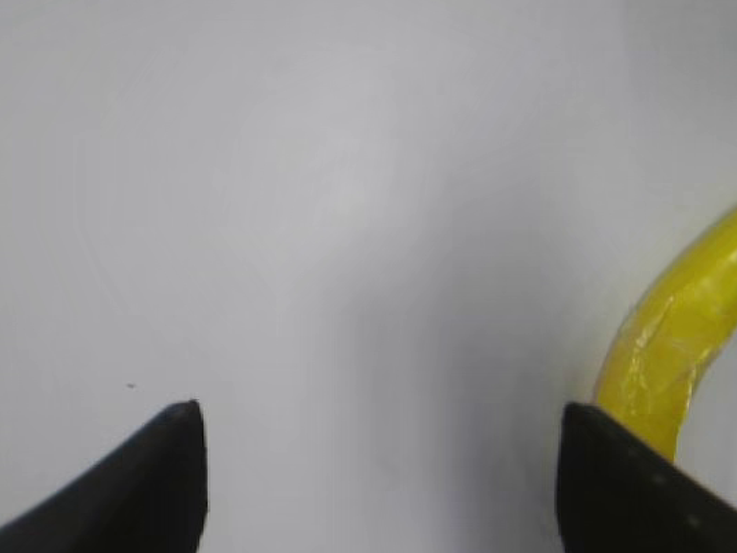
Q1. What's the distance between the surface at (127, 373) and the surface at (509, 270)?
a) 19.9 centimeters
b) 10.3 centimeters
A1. a) 19.9 centimeters

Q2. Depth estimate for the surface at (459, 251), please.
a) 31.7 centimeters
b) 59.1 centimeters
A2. a) 31.7 centimeters

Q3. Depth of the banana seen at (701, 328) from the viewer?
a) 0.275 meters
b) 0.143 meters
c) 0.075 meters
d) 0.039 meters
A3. a) 0.275 meters

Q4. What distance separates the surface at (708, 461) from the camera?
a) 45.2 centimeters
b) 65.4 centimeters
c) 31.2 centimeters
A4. c) 31.2 centimeters

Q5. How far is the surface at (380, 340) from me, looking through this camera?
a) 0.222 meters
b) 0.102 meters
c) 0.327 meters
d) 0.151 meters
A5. c) 0.327 meters

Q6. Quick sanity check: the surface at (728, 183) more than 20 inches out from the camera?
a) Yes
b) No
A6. b) No

